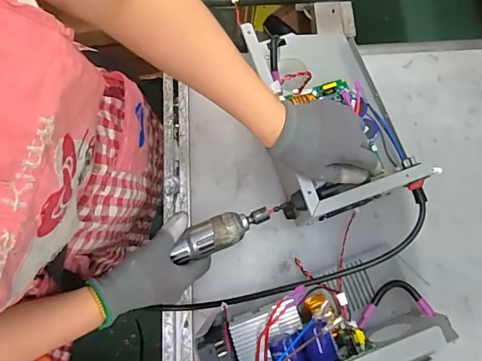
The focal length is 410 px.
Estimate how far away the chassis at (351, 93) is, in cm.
54.9
